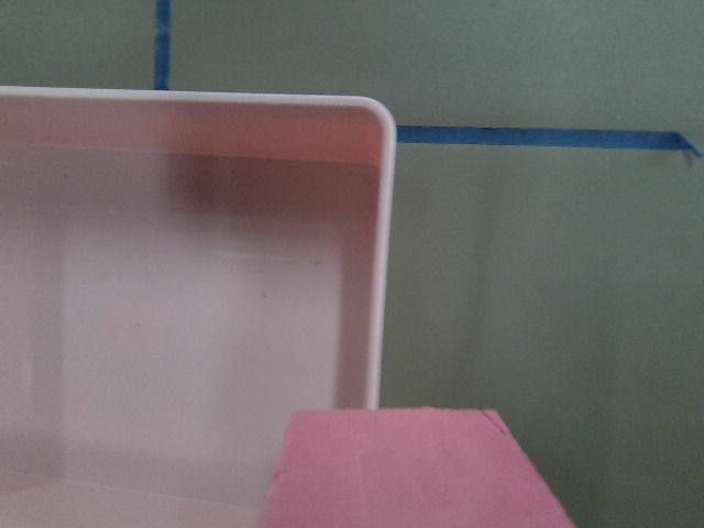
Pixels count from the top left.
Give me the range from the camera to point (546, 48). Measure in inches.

11.6

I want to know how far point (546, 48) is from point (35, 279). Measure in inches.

13.9

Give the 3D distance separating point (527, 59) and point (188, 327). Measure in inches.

10.3

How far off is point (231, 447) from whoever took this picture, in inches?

12.7

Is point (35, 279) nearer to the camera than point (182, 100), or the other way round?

point (182, 100)

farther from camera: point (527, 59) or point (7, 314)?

point (7, 314)

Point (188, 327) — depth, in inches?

12.8

